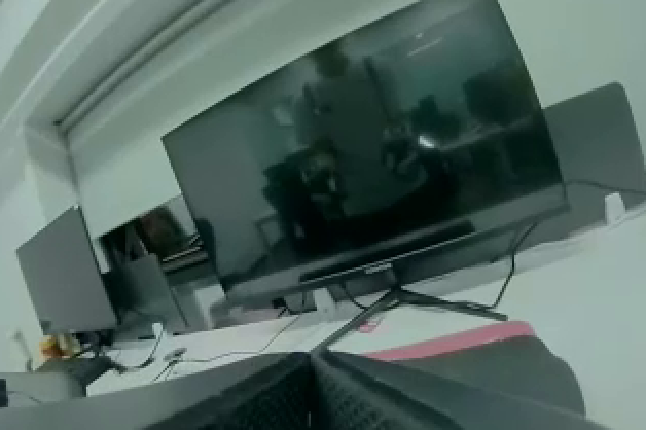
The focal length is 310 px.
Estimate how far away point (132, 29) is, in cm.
101.8
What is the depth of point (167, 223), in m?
1.290
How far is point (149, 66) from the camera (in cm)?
115.3
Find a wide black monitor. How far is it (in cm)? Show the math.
Location: (400, 140)
Edges: (318, 48), (410, 259)
Span in the image = √((410 − 318)² + (259 − 48)²) = 230 px
Real span ≈ 36.7 cm
Depth = focal length × real span / span in the image = 310 × 36.7 / 230 = 49.5 cm
